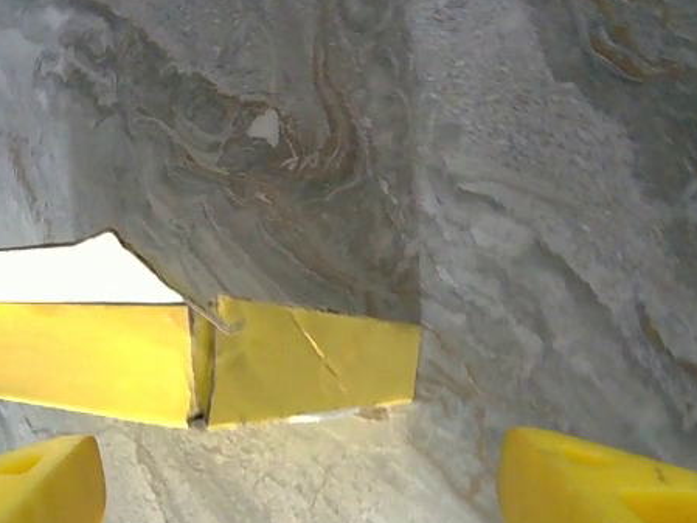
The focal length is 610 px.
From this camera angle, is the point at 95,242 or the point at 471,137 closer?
the point at 95,242

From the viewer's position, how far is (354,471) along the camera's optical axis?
25.8cm

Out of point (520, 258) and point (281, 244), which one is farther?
point (281, 244)

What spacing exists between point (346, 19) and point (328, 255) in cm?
12.0

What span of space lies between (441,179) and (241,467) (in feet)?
0.524

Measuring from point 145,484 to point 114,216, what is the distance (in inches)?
5.99

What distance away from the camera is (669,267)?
0.719 ft

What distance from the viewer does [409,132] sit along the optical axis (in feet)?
0.895

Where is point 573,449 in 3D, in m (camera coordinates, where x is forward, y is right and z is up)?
(0.088, 0.031, -0.026)

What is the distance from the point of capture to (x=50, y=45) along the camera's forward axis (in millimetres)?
412

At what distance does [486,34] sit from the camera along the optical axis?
264 millimetres

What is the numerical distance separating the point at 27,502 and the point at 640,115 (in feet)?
0.764

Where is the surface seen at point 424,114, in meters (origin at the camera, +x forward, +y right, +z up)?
(0.271, 0.033, 0.066)

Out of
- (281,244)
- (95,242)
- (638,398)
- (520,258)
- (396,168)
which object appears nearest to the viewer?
(95,242)

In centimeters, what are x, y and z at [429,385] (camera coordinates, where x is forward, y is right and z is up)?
(25.0, 3.2, -5.0)

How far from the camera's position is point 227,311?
0.145 metres

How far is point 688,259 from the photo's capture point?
21.7cm

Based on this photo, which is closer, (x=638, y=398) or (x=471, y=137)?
(x=638, y=398)

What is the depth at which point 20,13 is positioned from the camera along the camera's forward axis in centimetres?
43.7

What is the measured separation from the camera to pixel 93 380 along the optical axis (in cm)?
14.7

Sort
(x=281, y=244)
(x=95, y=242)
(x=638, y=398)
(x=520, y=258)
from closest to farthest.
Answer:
(x=95, y=242)
(x=638, y=398)
(x=520, y=258)
(x=281, y=244)

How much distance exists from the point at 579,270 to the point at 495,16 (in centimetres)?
11.6

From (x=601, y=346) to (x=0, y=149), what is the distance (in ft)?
1.339
